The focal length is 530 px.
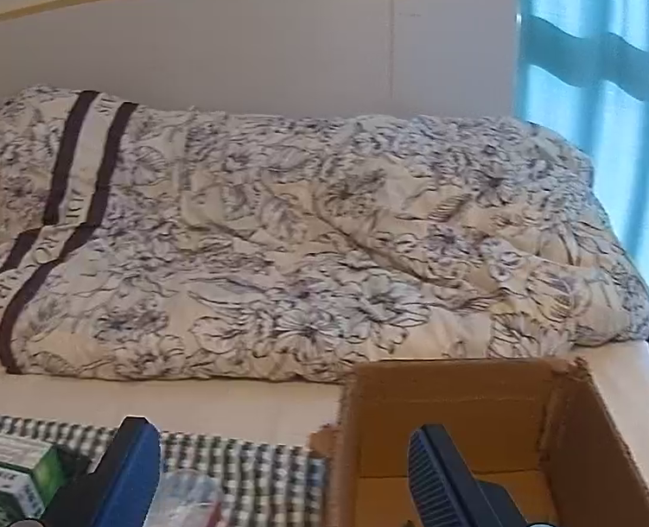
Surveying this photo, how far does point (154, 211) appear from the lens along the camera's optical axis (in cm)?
99.9

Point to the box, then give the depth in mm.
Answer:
(503,411), 478 mm

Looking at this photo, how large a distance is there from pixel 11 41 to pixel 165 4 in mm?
499

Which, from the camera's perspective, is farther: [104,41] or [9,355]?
[104,41]

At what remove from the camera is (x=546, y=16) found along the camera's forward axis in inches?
49.70

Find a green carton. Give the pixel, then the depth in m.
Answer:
[19,476], 0.402 m

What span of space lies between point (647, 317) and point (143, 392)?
748 mm

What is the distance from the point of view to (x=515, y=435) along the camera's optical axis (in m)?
0.49

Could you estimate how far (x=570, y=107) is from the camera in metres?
1.36

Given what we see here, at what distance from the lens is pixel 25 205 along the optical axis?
3.014 feet

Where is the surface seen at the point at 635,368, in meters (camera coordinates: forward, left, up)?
(0.664, -0.450, -0.143)

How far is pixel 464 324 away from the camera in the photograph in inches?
26.02

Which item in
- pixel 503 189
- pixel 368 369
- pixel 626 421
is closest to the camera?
pixel 368 369

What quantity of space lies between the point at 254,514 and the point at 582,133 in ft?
4.49

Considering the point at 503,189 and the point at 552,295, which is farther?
the point at 503,189

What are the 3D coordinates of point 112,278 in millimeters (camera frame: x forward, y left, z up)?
(814, 340, -22)

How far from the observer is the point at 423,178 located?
2.854 ft

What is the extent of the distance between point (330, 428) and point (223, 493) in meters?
0.15

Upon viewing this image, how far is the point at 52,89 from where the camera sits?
40.98 inches
